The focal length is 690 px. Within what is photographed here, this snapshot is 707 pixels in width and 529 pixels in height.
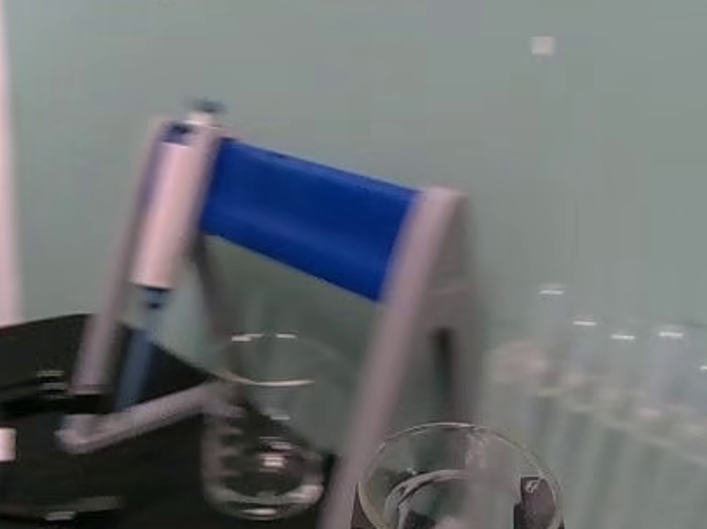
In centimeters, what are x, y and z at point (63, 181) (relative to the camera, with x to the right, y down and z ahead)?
(-36.9, -10.5, 92.0)

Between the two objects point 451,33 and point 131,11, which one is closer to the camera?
point 451,33

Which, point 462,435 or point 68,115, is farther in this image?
point 68,115

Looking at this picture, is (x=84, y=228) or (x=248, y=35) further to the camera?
(x=84, y=228)

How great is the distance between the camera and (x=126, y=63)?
0.773m

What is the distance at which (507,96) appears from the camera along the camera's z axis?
44.2 cm

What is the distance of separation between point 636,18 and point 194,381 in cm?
54.7

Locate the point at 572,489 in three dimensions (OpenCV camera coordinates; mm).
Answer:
(147, 152, 445)

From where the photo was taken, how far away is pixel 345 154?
55.5 centimetres

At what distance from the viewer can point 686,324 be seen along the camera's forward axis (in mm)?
376

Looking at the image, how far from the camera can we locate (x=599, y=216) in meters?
0.407

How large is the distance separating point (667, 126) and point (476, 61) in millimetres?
139

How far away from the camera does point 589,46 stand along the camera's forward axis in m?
0.397

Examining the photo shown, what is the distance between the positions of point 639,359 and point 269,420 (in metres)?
0.267

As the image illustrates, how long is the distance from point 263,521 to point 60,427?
0.710 feet

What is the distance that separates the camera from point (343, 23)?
538mm

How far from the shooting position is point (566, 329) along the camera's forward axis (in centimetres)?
37.2

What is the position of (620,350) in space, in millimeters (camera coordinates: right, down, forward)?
(141, 46, 349)

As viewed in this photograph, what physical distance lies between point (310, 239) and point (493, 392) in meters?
0.150

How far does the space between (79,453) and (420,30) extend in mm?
432

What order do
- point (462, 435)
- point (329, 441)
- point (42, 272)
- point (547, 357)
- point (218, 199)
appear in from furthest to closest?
1. point (42, 272)
2. point (329, 441)
3. point (218, 199)
4. point (547, 357)
5. point (462, 435)

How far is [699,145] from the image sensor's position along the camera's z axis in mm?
359

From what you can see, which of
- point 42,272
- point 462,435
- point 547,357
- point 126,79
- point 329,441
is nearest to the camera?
point 462,435
